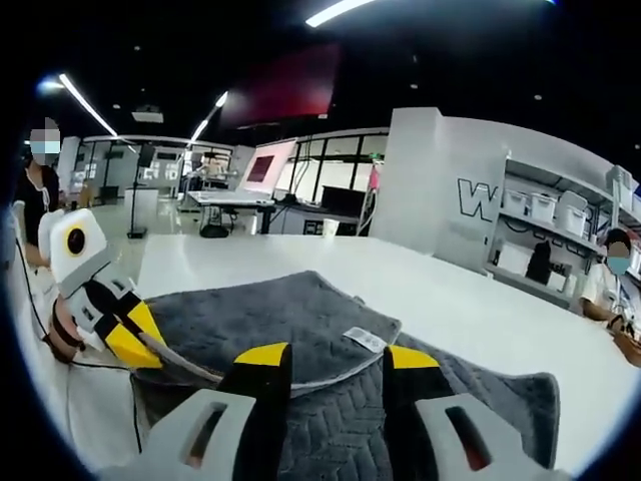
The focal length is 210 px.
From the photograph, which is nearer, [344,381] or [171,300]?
[344,381]

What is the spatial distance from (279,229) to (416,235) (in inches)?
68.80

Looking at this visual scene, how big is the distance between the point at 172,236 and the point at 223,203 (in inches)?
7.67

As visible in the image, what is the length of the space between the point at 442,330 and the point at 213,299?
36.8cm

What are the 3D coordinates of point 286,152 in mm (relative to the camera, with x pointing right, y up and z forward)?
(-159, 338, 671)

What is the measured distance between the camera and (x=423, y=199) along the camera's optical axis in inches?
96.77

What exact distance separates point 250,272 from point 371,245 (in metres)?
0.723

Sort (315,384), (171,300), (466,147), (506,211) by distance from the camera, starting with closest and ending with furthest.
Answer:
(315,384) < (171,300) < (506,211) < (466,147)

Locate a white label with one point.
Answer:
[363,338]

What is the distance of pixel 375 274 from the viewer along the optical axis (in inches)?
22.23

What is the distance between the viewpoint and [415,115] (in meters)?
2.359

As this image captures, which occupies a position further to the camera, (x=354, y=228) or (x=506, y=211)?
(x=354, y=228)

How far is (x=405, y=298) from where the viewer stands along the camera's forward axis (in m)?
0.430

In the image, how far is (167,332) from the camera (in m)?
0.166

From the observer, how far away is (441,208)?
7.718 ft

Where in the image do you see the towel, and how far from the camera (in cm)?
(270,321), 24.9 cm

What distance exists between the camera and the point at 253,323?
23.5 centimetres

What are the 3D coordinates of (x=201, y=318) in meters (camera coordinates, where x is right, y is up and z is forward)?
(-0.158, -0.083, 0.210)

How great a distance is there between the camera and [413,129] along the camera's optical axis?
2.410 meters
